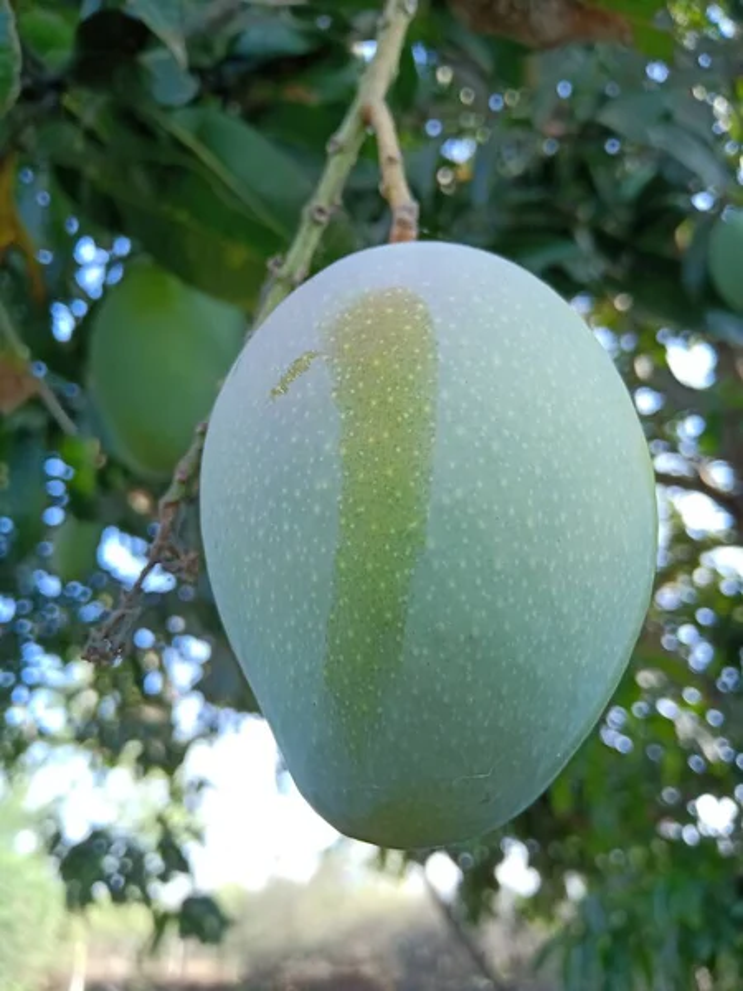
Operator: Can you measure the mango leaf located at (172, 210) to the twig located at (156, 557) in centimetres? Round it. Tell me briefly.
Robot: My estimate is 23 cm.
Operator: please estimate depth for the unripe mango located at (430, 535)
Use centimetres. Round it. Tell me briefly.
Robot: Estimated at 33 cm.
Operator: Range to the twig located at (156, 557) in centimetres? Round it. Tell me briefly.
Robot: Estimated at 36 cm.
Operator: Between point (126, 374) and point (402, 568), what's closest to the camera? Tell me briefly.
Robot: Point (402, 568) is closer to the camera.
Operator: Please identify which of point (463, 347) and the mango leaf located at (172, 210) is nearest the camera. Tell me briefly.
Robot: point (463, 347)
